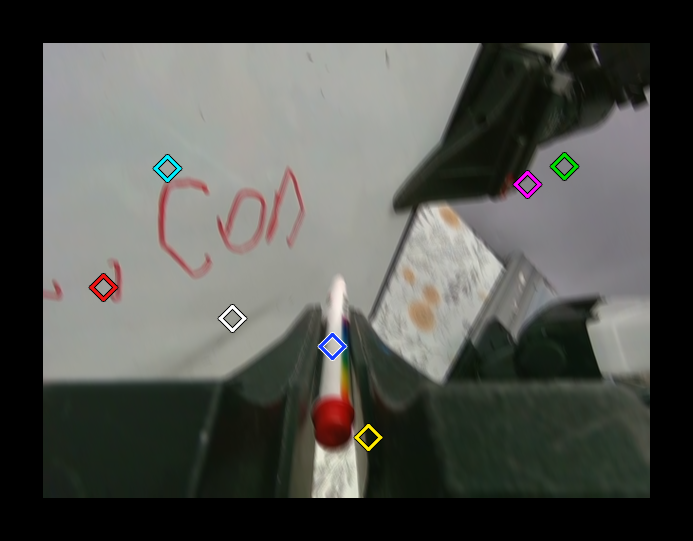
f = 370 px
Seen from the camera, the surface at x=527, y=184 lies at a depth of 584 mm.
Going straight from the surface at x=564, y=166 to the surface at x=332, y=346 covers 571 mm.
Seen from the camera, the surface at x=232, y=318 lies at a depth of 242 mm.
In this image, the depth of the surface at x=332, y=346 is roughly 118 mm.
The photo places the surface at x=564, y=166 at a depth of 543 mm.
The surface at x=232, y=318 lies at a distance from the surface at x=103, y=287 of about 84 mm.
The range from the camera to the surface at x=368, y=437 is 61 mm.
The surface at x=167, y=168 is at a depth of 159 mm.
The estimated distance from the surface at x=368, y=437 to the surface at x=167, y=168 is 144 mm.
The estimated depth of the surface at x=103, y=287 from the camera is 172 mm.
